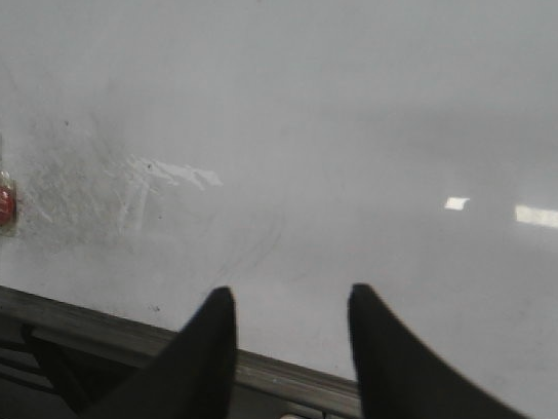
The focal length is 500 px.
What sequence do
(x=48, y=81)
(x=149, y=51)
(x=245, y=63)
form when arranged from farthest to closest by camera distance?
(x=48, y=81), (x=149, y=51), (x=245, y=63)

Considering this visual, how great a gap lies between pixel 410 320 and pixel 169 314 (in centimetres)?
25.4

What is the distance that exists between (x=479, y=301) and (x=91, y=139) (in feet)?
0.863

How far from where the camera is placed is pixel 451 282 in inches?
10.15

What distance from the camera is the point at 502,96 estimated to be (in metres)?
0.243

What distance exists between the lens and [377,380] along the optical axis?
0.105m

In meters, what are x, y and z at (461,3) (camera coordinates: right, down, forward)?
(0.092, -0.103, 0.247)

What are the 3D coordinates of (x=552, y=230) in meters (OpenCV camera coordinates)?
(0.130, 0.010, 0.238)

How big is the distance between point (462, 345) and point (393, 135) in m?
0.113

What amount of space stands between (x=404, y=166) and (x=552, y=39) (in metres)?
0.091

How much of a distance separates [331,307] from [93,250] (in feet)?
0.559

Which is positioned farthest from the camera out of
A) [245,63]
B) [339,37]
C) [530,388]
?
[245,63]

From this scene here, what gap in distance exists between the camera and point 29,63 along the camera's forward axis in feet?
1.190

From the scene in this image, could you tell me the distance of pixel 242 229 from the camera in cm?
30.4

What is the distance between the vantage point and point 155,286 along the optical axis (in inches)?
13.02

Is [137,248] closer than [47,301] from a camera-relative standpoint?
Yes

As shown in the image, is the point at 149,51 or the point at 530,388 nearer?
the point at 530,388

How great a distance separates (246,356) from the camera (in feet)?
1.007

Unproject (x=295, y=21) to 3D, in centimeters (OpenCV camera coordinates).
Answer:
(1.0, -10.7, 28.2)

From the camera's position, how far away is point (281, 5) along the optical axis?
11.23 inches

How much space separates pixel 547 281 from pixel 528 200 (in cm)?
3.9

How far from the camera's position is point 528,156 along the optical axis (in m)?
0.240

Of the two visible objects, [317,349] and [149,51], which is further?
[149,51]
